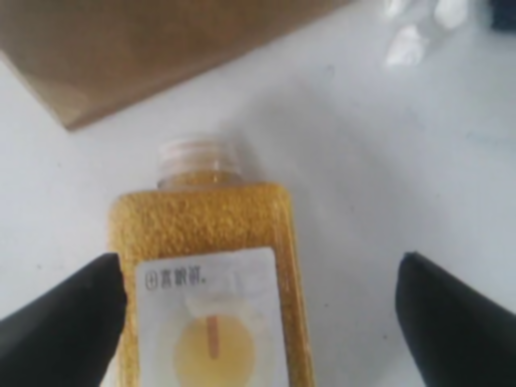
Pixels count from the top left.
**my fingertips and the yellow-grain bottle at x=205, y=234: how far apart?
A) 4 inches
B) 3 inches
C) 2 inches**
C)

